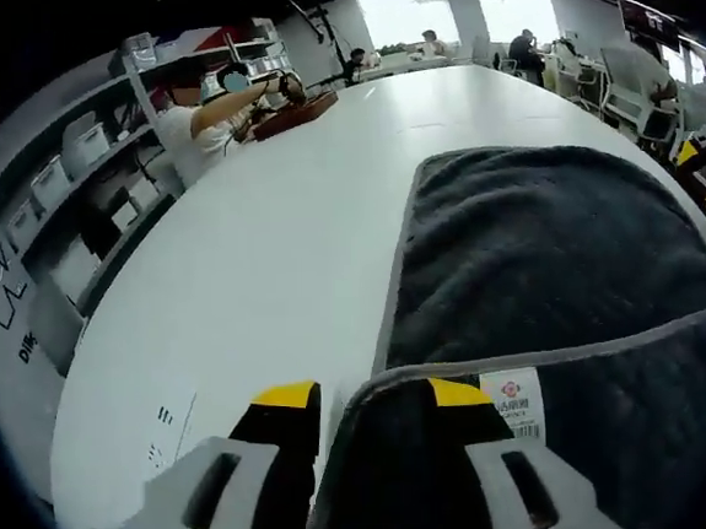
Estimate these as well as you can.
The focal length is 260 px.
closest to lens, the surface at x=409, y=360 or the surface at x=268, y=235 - The surface at x=409, y=360
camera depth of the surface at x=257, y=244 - 12 inches
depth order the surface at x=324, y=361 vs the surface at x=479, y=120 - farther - The surface at x=479, y=120
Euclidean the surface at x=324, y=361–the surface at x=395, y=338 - 2 inches
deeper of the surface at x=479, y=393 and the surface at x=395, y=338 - The surface at x=395, y=338
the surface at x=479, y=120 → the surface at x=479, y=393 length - 17 inches
